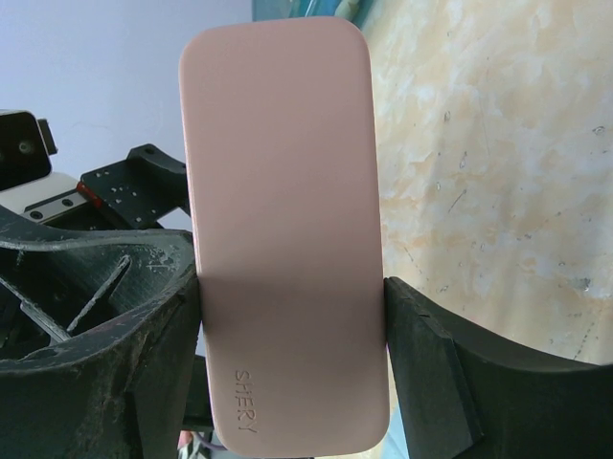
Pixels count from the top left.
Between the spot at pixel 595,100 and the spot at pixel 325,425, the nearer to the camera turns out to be the spot at pixel 325,425.
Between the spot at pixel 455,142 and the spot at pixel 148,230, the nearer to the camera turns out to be the spot at pixel 148,230.
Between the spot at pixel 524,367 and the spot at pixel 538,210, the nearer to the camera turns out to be the spot at pixel 524,367.
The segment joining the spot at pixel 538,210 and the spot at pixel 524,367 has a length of 14.7 centimetres.
